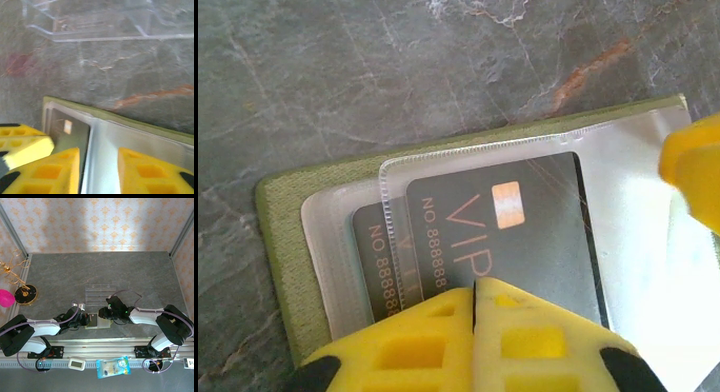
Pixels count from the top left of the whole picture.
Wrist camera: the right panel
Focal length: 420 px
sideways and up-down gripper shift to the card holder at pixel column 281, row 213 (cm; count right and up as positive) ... [-4.1, 2.4]
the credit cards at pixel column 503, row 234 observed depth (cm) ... 10.4
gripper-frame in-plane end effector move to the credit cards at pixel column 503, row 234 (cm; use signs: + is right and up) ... [0.5, 0.8]
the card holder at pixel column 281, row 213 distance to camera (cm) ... 8.5
